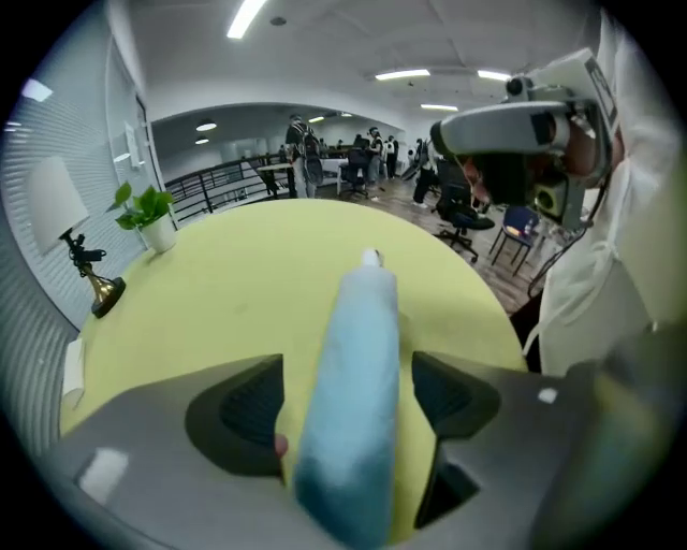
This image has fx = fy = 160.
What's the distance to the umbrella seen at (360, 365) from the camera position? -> ~109 mm
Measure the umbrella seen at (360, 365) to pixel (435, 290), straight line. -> ~176 mm
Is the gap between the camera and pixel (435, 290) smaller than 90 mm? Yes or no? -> no
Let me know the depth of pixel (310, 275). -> ~252 mm
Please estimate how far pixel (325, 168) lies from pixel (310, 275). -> ~3833 mm
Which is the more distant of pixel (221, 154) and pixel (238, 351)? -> pixel (221, 154)
